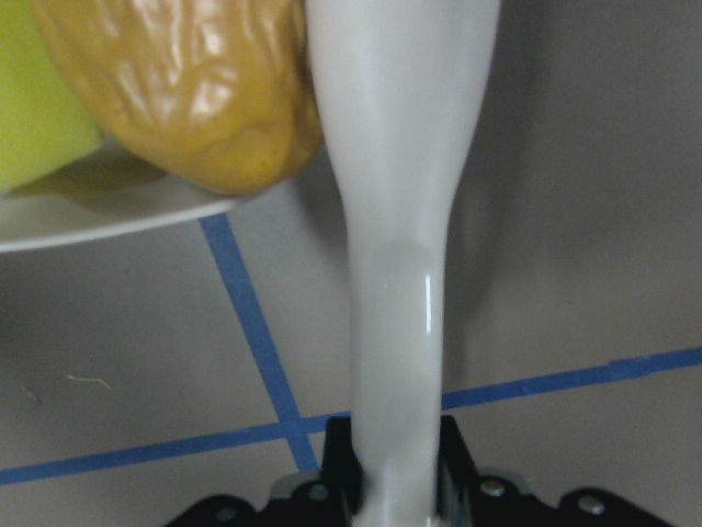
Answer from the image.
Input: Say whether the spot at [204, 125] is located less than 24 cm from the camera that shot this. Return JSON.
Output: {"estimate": true}
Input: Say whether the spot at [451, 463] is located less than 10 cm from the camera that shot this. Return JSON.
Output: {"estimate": false}
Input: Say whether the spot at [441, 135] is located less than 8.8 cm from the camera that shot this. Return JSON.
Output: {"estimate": false}
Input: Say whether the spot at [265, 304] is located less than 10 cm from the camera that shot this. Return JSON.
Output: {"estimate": false}
